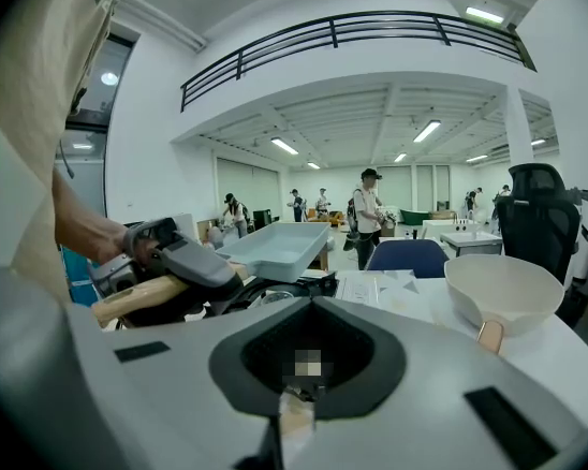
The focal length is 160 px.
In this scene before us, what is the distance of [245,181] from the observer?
4.55 metres

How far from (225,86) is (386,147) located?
4.48 meters

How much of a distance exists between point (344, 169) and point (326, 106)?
10.071 ft

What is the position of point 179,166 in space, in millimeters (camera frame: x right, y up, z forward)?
(-2302, 1287, 2735)

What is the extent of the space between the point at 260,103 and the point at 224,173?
2.50m

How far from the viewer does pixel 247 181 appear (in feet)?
15.13

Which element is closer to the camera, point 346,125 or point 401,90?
point 401,90

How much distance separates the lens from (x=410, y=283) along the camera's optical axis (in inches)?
16.80

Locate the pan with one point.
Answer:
(276, 246)

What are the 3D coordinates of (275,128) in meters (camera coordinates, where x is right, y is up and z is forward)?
(-0.434, 2.204, 2.956)

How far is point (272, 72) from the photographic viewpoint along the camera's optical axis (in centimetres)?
144.9

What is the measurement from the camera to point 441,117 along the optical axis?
1915 mm

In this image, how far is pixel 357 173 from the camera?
16.035ft

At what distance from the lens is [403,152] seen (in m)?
3.90

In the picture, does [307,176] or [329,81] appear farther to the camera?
[307,176]

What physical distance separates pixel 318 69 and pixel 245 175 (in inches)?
144.25

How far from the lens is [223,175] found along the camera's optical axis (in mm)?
3828

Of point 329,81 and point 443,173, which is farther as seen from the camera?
point 443,173
